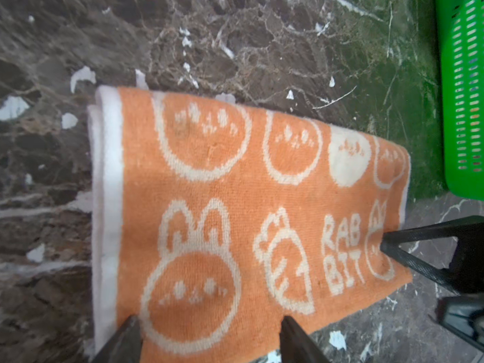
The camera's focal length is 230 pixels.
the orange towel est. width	12.0 centimetres.
